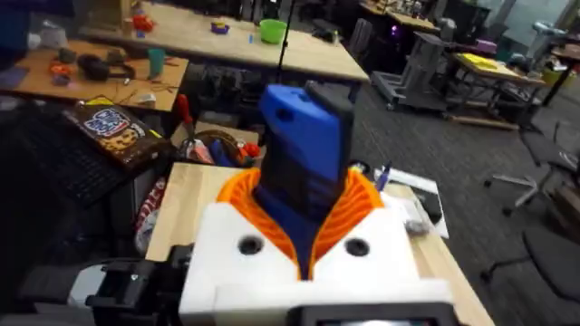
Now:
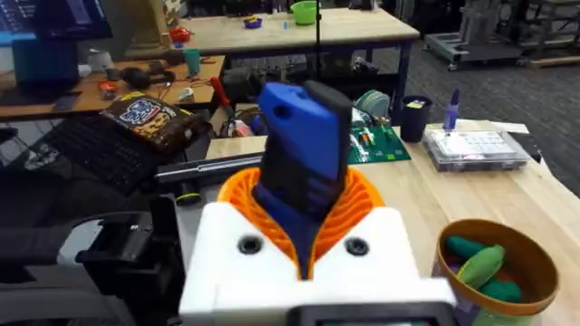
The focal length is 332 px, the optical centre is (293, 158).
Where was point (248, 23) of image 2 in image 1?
[215, 27]
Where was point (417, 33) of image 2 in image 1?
[367, 78]
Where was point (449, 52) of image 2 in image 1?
[389, 93]
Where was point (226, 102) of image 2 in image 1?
[188, 119]
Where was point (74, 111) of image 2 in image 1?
[21, 91]
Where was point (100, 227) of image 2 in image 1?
[103, 273]
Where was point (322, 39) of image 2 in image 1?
[284, 64]
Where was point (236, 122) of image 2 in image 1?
[196, 142]
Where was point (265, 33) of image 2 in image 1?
[230, 43]
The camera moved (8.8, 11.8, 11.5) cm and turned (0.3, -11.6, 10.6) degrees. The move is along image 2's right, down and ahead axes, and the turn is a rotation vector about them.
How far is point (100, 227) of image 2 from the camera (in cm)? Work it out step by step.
In image 1: (103, 273)
Lens distortion: small
Without the rotation = (103, 273) rotated by (-0.3, 11.6, -10.6) degrees = (205, 290)
Parallax in x = 205 - 100 = 105 px
Pixels from centre = 205 - 293 = -88 px
Depth = (focal length * move right - pixels from centre * move ahead) / parallax = (332 * 8.8 - (-88) * 11.5) / 105 = (2921.6 - (-1012)) / 105 = 3933.6 / 105 = 37.5 cm
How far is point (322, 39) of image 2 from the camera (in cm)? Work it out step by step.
In image 1: (284, 64)
Lens distortion: small
Without the rotation = (284, 64) rotated by (-0.3, 11.6, -10.6) degrees = (334, 62)
Parallax in y = 62 - 39 = 23 px
Pixels from centre = 62 - 158 = -96 px
Depth = (focal length * move down - pixels from centre * move ahead) / parallax = (332 * 11.8 - (-96) * 11.5) / 23 = (3917.6 - (-1104)) / 23 = 5021.6 / 23 = 218.3 cm
